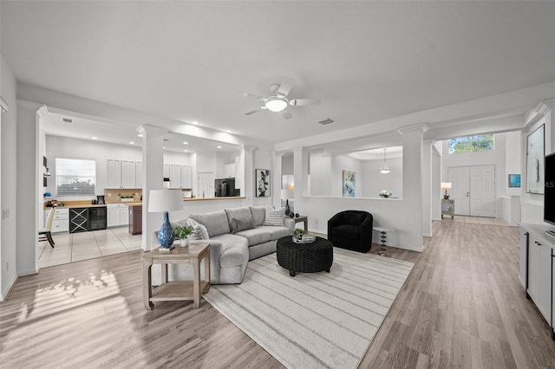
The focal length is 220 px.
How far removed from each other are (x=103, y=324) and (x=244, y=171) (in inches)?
185

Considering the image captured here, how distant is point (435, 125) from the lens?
436 cm

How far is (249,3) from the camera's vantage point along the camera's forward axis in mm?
1780

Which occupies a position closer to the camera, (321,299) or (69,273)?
(321,299)

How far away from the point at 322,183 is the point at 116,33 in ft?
24.7

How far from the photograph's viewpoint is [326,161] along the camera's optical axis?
861cm

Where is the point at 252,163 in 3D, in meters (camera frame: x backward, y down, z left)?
(-6.73, -0.65, 0.76)

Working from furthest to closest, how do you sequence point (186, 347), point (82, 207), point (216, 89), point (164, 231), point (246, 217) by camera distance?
point (82, 207) > point (246, 217) > point (216, 89) > point (164, 231) > point (186, 347)

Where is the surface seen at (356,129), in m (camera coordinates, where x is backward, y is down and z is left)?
(-5.34, -1.34, -1.94)

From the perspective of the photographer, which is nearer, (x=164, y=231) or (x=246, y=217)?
(x=164, y=231)

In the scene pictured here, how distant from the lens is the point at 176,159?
28.3 ft

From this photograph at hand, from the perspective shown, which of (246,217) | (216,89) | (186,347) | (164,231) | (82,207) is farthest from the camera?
(82,207)

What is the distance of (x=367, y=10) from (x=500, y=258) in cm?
486

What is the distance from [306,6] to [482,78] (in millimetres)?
2809

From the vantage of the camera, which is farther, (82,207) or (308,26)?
(82,207)

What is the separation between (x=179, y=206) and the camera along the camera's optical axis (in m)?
2.59

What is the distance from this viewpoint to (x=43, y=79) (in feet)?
10.0

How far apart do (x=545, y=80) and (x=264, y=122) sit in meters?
4.49

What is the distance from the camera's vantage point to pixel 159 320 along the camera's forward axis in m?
2.19

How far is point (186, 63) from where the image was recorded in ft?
8.70

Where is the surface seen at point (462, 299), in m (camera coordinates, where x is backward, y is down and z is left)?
(-2.60, 1.36, -2.20)

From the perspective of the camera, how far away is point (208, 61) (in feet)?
8.50

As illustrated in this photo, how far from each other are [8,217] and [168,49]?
9.80ft
